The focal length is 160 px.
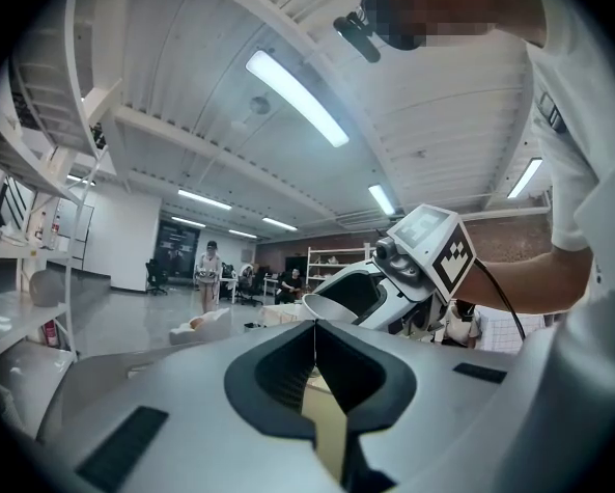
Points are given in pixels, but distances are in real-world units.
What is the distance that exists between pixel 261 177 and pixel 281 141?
34.72 inches

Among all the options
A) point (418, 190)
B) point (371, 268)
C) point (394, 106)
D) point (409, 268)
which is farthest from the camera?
point (418, 190)

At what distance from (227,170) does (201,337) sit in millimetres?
2937

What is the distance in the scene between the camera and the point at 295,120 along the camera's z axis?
5.577 feet

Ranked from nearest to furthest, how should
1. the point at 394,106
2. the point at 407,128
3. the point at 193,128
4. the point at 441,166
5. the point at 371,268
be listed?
the point at 371,268
the point at 394,106
the point at 407,128
the point at 193,128
the point at 441,166

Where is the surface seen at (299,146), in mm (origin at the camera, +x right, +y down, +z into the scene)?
(-140, -1537, 2176)

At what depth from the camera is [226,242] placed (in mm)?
5341

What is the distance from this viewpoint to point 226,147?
2.191m

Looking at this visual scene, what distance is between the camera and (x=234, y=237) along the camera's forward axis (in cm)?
547.1

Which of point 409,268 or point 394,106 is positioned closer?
point 409,268

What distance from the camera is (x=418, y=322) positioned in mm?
146

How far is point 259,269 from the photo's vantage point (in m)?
5.223

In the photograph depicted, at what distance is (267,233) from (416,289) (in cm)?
547.2

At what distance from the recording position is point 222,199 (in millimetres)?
4130

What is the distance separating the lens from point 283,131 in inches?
74.28

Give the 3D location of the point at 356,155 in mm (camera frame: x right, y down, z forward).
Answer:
(766, -1458, 2213)

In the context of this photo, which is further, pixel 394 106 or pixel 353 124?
pixel 353 124

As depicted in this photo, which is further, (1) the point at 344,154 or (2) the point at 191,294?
(2) the point at 191,294

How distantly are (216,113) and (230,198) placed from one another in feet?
9.017

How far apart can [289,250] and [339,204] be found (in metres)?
2.415

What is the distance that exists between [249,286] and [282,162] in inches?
161.42

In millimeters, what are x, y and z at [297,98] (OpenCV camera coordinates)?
(-107, -1300, 1065)

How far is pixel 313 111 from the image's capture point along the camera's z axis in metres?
1.194
